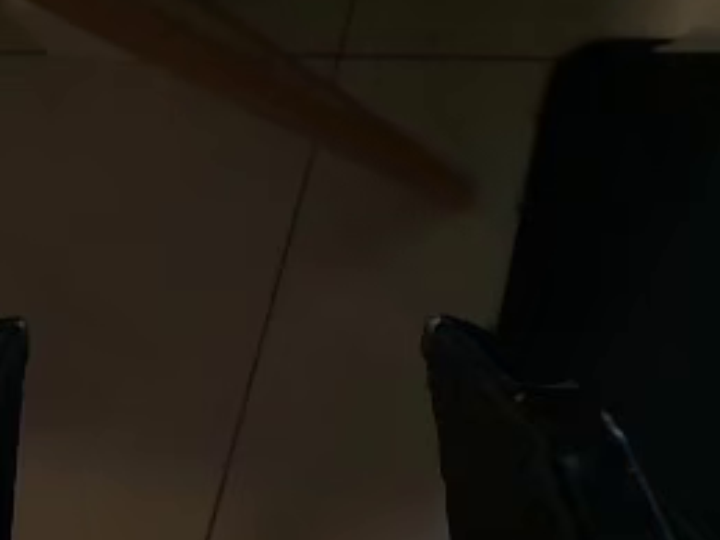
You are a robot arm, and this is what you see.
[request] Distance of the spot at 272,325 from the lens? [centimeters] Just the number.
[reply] 92.2
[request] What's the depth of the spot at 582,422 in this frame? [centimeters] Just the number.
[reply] 9.0
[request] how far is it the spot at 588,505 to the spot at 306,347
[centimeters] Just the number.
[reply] 82.6
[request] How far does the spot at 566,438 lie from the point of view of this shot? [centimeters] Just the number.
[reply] 8.8
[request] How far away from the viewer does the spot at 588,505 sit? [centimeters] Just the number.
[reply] 8.2
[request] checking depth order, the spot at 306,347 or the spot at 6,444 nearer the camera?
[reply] spot at 6,444
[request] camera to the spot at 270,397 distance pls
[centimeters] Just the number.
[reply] 90.1
